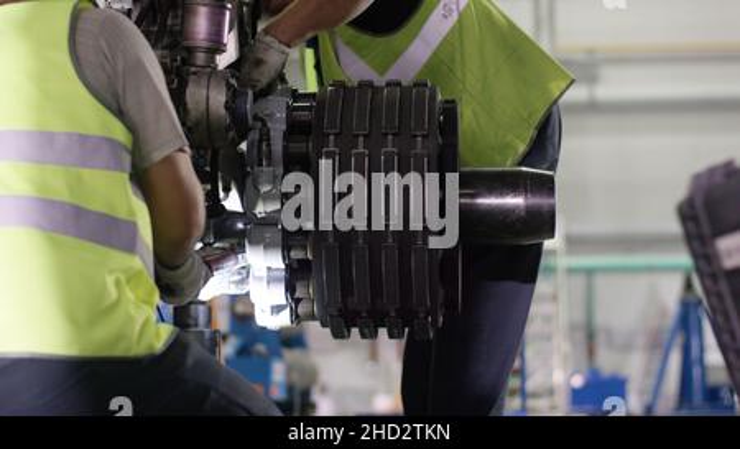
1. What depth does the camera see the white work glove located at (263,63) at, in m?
The depth is 3.980 meters.
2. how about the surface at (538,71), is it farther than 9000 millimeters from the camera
no
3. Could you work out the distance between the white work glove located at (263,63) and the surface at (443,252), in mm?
Close to 596 millimeters.
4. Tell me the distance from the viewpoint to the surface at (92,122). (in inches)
Looks like 129.1 inches.
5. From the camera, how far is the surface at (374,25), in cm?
Approximately 420.2 centimeters.
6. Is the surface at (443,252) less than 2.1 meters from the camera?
no
